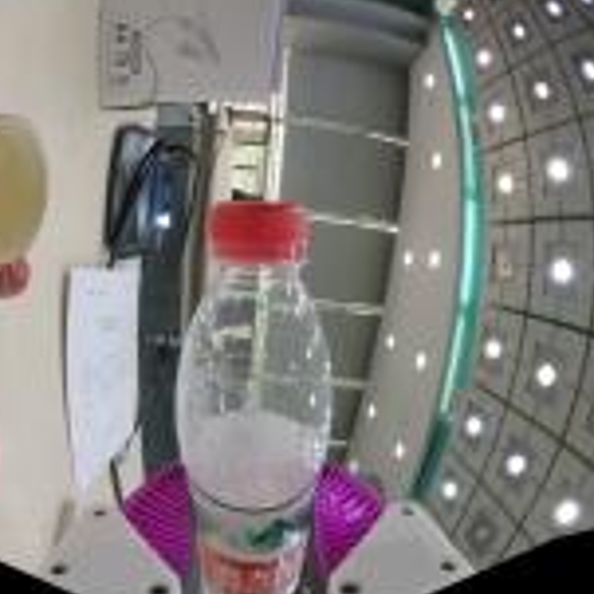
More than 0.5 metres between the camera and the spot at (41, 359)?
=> no
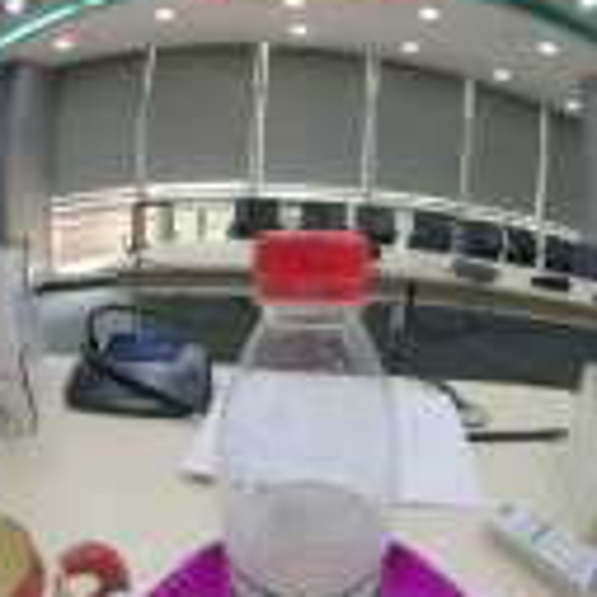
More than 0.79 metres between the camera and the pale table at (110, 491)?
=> no
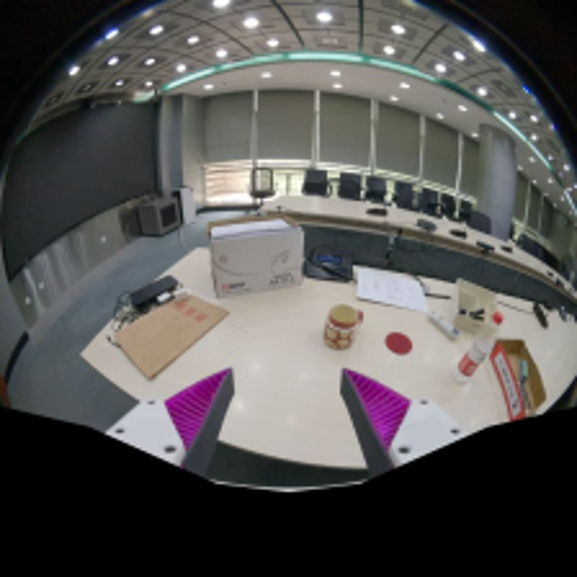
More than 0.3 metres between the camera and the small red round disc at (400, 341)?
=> yes
